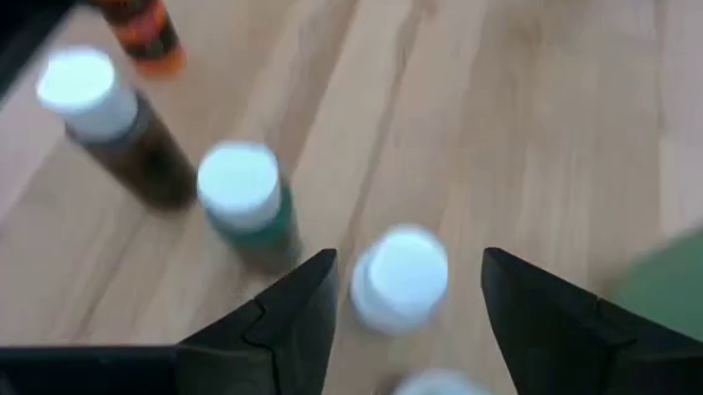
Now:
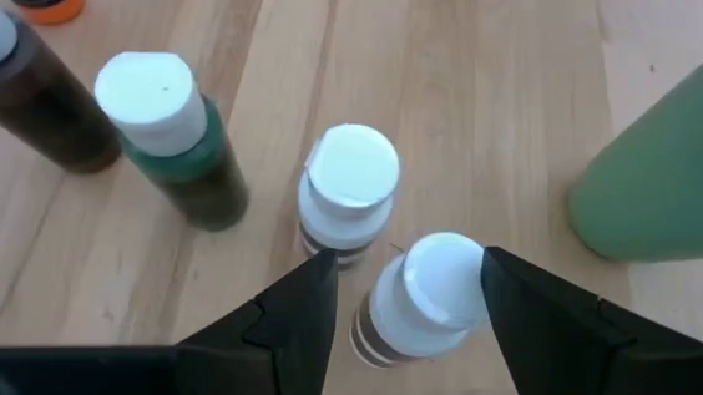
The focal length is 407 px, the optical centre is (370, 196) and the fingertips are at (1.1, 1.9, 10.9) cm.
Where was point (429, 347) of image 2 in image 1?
out of view
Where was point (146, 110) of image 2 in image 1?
[237, 197]
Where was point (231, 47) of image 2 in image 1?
[301, 110]
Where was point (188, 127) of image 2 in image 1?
[267, 211]
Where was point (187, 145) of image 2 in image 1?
[263, 224]
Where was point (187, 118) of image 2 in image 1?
[267, 204]
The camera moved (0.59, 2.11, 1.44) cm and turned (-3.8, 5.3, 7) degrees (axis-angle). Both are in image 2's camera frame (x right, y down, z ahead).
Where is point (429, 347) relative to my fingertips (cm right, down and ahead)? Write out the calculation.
Same point in image 1: out of view, so can't triangulate
Depth by eye ≈ 10.8 cm
Right of the camera = (x - centre x) × depth / focal length = (429 - 370) × 10.8 / 407 = 1.6 cm
Down from the camera = (y - centre y) × depth / focal length = (347 - 196) × 10.8 / 407 = 4.0 cm
From the fingertips = (right, down, depth) - fingertips = (1.6, 4.0, 10.8) - (1.1, 1.9, 10.9) = (0.5, 2.1, -0.1) cm
Is that point where the fingertips would close? no
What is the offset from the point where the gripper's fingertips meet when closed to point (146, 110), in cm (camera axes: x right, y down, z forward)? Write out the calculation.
Same point in image 1: (237, 197)
Lens distortion: small
Corrected for the turn = (237, 197) rotated by (3.8, -5.3, -7) degrees = (193, 189)
Parallax in y = 189 - 110 = 79 px
Pixels from centre = 189 - 196 = -7 px
Depth = (focal length × move down - pixels from centre × move ahead) / parallax = (407 × 2.11 - (-7) × 1.44) / 79 = (858.77 - (-10.08)) / 79 = 868.85 / 79 = 11.0 cm
Right of the camera = (x - centre x) × depth / focal length = (146 - 370) × 11.0 / 407 = -6.1 cm
Down from the camera = (y - centre y) × depth / focal length = (110 - 196) × 11.0 / 407 = -2.3 cm
From the fingertips = (right, down, depth) - fingertips = (-6.1, -2.3, 11.0) - (1.1, 1.9, 10.9) = (-7.2, -4.2, 0.1) cm
Is that point where the fingertips would close? no
